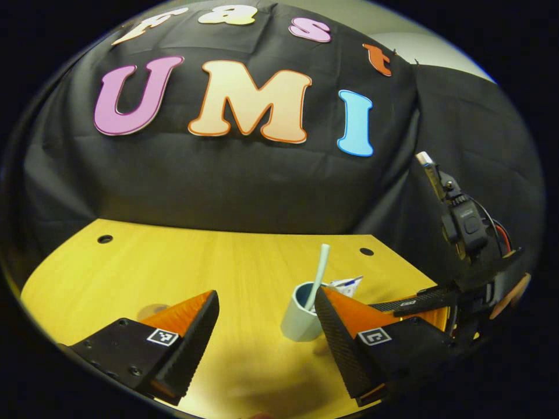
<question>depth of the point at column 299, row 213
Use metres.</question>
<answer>The camera is 0.635 metres from the point at column 299, row 213.</answer>
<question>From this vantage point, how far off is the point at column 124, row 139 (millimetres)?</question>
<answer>Roughly 355 millimetres from the viewpoint.</answer>
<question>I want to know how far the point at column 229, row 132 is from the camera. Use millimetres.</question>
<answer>The point at column 229, row 132 sits about 465 millimetres away.</answer>
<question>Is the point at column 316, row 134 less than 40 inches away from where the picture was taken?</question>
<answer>Yes</answer>
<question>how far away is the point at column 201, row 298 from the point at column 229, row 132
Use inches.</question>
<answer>My estimate is 18.9 inches.</answer>
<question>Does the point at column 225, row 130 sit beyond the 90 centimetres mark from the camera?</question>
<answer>No</answer>
